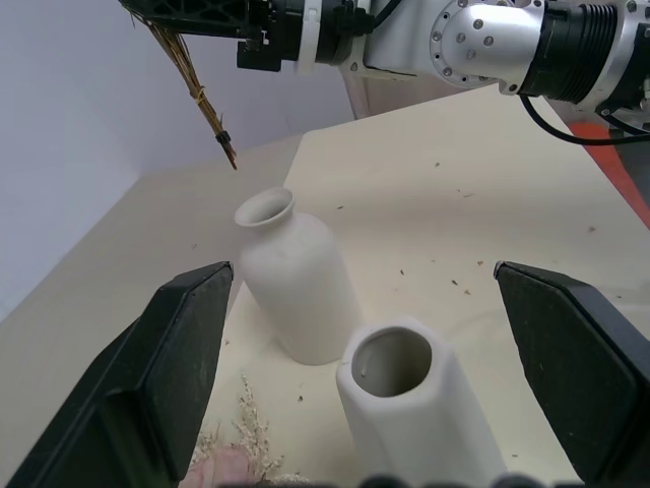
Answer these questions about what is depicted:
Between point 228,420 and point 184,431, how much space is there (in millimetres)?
296

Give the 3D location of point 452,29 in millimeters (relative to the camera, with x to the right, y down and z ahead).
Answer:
(78, -133, 243)

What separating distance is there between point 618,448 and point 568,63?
25.3 centimetres

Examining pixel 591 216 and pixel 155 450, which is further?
pixel 591 216

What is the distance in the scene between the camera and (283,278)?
0.984ft

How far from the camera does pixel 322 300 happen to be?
12.70 inches

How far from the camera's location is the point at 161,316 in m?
0.070

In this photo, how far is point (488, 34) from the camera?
0.239 meters

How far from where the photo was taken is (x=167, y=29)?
23.3 centimetres

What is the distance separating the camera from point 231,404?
351 mm

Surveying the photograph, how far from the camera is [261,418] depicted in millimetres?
328

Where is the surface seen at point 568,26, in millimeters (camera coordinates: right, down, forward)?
(145, -132, 236)

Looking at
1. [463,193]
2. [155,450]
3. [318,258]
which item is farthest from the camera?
[463,193]

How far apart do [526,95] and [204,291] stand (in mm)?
270

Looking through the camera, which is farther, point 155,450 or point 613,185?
point 613,185

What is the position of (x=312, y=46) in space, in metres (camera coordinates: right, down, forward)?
(-0.008, -0.124, 0.246)

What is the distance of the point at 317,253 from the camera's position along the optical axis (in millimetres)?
311

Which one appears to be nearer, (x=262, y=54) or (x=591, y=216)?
(x=262, y=54)

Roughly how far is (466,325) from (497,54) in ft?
0.668

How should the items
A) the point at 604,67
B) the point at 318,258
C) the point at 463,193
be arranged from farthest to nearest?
the point at 463,193
the point at 318,258
the point at 604,67

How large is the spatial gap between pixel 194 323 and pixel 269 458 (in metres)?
0.267

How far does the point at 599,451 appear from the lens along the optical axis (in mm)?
66

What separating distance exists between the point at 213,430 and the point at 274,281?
0.144 meters
